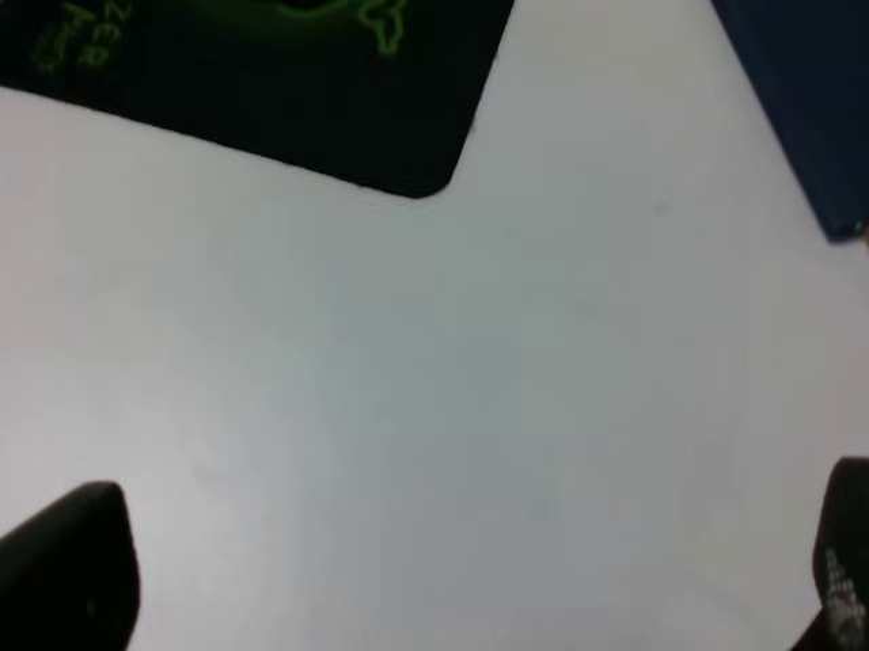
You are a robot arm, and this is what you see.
The left/right displacement of the navy notebook at x=804, y=48 relative to the tool tip is 0.166 m right.
In the gripper's camera frame, the direction toward the navy notebook at x=804, y=48 is up.
The approach-axis offset between the TCP and the navy notebook at x=804, y=48 is 0.303 m.
